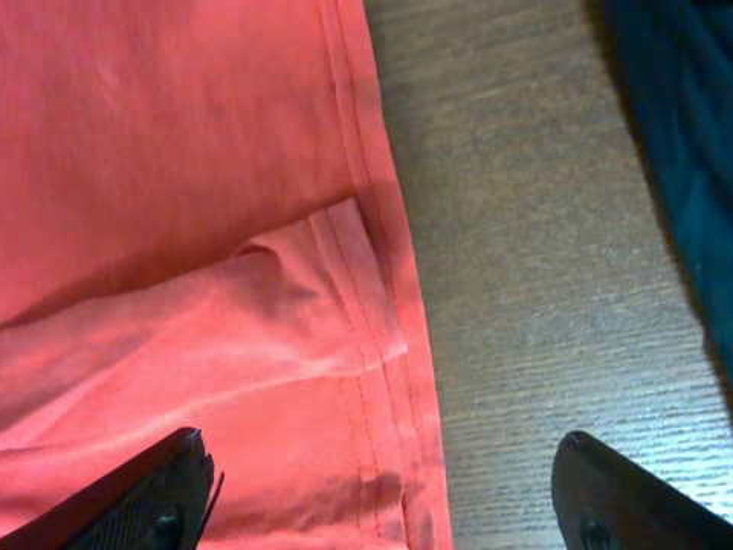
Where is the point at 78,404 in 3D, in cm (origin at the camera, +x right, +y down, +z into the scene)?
(-10.0, 4.5, 17.4)

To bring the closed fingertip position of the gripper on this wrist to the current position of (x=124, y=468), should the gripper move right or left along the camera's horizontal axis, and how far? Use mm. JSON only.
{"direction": "left", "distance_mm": 39}

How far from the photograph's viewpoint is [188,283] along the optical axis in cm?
16.1

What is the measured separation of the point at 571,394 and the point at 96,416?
0.531ft

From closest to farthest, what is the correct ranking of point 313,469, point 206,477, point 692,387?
point 206,477 → point 692,387 → point 313,469

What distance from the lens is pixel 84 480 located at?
0.187 m

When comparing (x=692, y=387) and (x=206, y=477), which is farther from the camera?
(x=692, y=387)

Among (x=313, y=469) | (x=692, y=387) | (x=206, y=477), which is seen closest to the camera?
(x=206, y=477)

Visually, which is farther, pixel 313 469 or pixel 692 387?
pixel 313 469

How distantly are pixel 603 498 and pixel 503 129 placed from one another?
11.5 cm

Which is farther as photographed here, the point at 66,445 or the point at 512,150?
the point at 66,445

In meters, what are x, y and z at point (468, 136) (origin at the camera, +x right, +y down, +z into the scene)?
(0.033, -0.045, 0.159)

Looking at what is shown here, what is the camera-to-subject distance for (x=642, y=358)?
0.154m

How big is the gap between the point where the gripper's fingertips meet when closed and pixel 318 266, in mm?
72

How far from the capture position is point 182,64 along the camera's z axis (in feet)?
0.568

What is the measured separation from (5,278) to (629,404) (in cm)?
22.8

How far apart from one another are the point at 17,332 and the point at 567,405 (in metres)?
0.194

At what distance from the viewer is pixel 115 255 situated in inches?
7.20

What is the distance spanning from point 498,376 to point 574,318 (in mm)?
31

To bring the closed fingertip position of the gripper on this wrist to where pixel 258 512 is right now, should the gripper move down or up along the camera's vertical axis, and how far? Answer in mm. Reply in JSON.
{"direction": "down", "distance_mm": 51}

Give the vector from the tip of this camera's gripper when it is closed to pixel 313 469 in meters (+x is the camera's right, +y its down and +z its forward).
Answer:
(-0.021, 0.034, 0.080)

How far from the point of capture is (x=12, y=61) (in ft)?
0.606

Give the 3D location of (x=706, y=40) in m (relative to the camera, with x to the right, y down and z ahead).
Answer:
(0.095, -0.065, 0.134)

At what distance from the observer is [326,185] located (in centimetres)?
16.7

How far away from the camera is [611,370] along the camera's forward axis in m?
0.156

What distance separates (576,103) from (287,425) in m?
0.144

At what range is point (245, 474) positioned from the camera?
0.590ft
